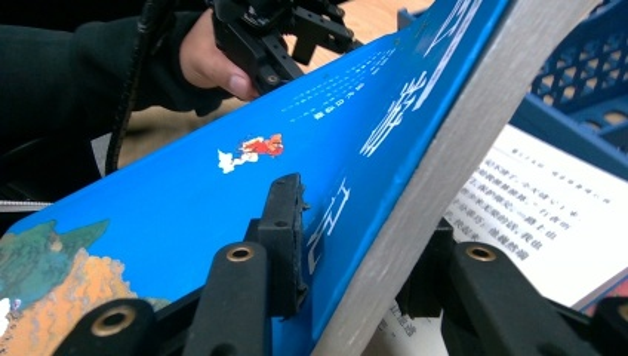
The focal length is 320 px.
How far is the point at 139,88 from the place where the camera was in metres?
0.301

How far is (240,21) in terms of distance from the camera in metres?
0.222

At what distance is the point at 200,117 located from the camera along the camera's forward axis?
381 mm

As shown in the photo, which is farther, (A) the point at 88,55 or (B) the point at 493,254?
(A) the point at 88,55

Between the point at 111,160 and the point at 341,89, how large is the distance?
28.8 centimetres

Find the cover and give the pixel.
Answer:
(184, 200)

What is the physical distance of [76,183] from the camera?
40.1 cm

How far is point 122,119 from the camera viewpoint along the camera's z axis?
0.313 meters

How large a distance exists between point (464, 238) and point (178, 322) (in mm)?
122

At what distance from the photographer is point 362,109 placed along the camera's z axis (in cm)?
16.4

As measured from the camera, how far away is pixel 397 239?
0.219 ft

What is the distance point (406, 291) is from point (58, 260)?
16.0cm

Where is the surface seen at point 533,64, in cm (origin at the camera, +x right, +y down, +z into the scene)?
(4.3, -2.2, 6.2)

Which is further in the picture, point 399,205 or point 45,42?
point 45,42

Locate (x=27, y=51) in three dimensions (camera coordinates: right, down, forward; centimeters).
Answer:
(-26.6, -11.8, 29.8)

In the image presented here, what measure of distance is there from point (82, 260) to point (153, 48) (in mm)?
193

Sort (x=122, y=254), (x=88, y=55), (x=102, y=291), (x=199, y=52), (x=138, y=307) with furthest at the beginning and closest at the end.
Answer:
(x=88, y=55) > (x=199, y=52) > (x=122, y=254) > (x=102, y=291) > (x=138, y=307)

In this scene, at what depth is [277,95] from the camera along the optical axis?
19.3 cm
